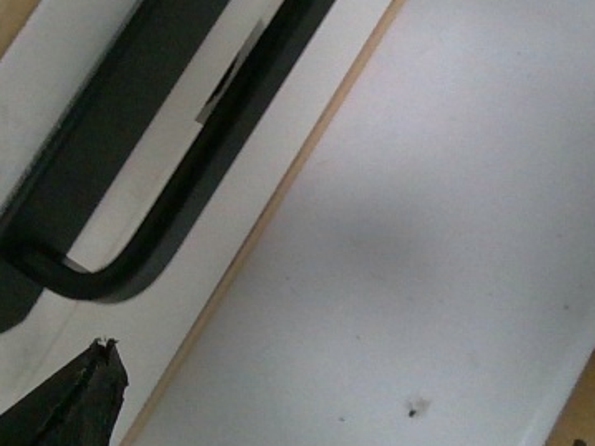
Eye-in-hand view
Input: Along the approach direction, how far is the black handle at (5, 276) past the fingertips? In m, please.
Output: 0.054 m
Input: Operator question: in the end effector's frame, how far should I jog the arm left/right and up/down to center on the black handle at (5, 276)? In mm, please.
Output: left by 85 mm and down by 25 mm
